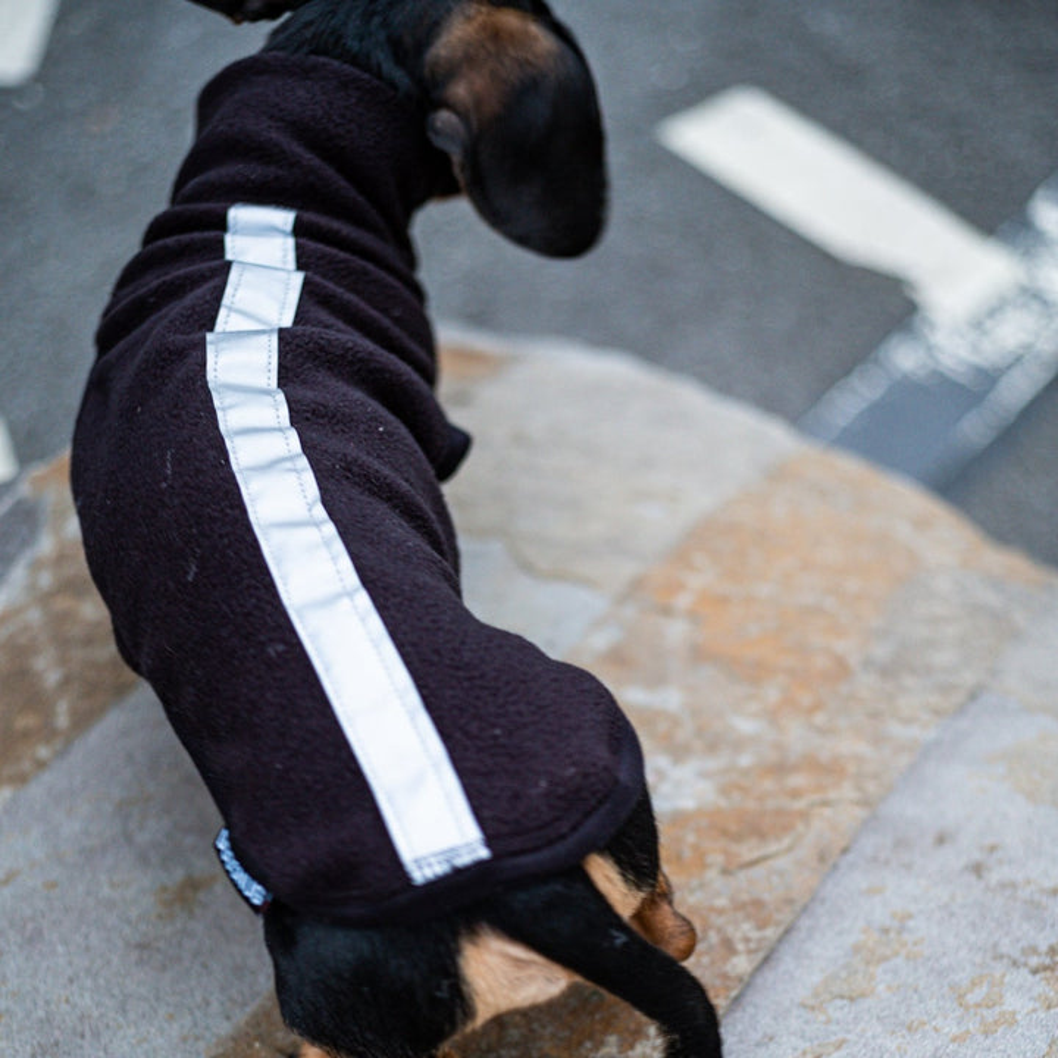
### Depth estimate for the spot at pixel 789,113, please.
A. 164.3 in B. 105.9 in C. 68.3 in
C

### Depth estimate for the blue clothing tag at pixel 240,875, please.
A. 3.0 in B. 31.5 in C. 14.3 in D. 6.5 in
B

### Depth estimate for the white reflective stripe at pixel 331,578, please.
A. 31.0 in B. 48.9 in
A

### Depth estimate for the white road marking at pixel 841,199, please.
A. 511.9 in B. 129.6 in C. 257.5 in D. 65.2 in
D

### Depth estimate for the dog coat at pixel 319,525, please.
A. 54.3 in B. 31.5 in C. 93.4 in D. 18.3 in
B

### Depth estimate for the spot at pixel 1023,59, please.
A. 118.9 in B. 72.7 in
B

